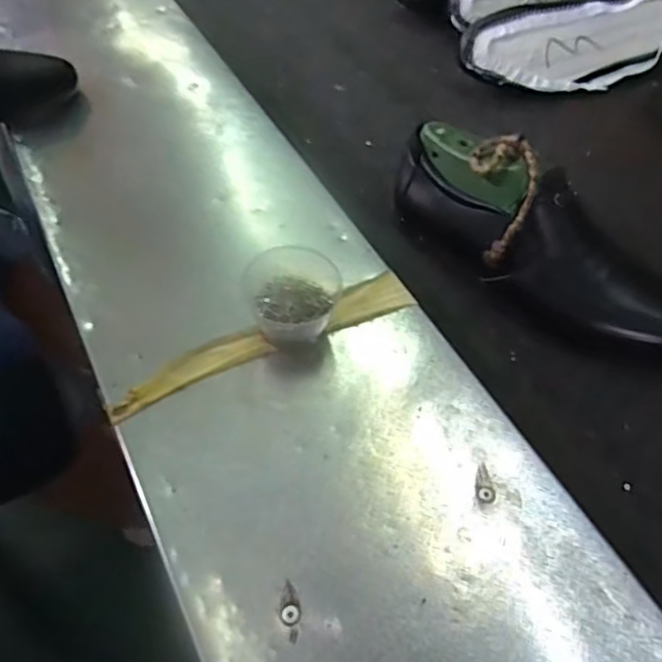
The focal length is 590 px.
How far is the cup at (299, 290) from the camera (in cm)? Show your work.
Opposite edges: (293, 245), (293, 347)
True span ≈ 7.0 cm
Apparent span = 347 - 245 = 102 px
Depth = focal length * true span / apparent span = 590 * 7.0 / 102 = 40.5 cm
